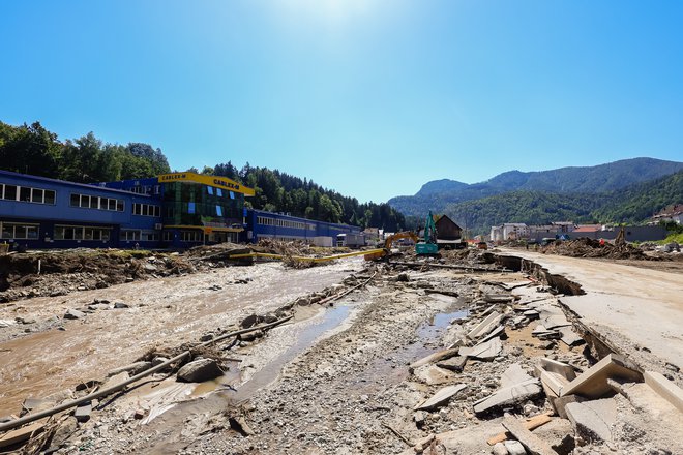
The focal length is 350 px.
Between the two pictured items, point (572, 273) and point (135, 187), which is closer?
point (572, 273)

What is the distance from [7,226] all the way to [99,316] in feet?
93.0

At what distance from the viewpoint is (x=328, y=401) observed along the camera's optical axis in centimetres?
702

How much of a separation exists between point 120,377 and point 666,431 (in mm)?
9879

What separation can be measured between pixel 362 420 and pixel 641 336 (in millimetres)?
5344

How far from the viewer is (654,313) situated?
859cm

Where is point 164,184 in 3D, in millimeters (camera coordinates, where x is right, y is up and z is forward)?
(-27298, 6606, 53781)

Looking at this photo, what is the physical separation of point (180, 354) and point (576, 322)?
33.7ft

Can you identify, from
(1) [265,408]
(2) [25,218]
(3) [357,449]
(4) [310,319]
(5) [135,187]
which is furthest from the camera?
(5) [135,187]

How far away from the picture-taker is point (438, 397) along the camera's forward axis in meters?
6.41

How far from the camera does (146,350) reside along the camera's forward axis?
441 inches

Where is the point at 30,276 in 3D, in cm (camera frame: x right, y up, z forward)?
(-1969, -311, 2214)

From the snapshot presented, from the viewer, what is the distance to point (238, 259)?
43906mm

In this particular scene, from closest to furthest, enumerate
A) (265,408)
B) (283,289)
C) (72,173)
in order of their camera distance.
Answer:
(265,408), (283,289), (72,173)

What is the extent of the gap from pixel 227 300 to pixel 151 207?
36.9m

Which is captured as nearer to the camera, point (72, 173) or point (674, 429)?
point (674, 429)

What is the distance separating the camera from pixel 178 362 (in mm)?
9203

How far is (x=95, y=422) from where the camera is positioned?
6.44 meters

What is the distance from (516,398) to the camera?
5.51m

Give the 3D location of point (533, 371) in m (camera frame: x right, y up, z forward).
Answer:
(3.59, -2.70, 6.54)

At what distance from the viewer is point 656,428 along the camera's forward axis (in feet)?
11.3

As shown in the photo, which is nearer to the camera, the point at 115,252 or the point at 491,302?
the point at 491,302

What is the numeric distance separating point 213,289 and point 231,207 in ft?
129
